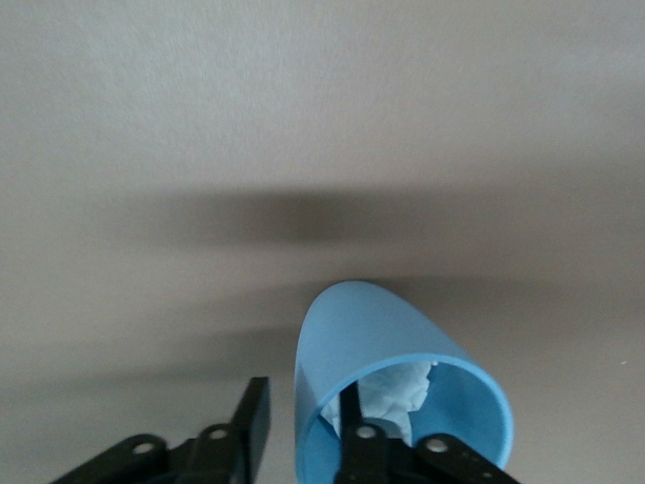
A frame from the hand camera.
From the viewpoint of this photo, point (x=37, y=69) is 18.6 cm away.
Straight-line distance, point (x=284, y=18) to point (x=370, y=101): 5.7 cm.
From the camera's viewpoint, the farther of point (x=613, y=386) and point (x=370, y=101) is point (x=613, y=386).
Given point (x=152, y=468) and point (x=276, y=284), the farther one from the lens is point (x=276, y=284).
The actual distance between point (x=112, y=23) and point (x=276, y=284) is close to 14.7 cm.
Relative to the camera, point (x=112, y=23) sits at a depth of 18.5 cm.
